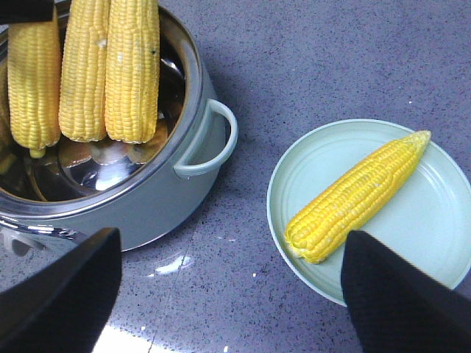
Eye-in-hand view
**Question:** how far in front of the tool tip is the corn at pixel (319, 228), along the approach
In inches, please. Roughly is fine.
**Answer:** 7 inches

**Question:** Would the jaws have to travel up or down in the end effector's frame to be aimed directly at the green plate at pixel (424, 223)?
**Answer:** down

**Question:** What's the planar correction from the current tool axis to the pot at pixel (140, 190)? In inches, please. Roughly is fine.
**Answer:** 3 inches left; 2 inches down

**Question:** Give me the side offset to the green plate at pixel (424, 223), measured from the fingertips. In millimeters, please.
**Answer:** 188 millimeters right

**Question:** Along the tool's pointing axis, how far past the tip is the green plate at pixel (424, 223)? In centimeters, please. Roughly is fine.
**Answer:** 22 centimeters

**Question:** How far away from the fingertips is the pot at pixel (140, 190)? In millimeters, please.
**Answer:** 187 millimeters

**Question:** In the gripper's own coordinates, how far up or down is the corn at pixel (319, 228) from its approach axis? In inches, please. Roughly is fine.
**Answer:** 4 inches down

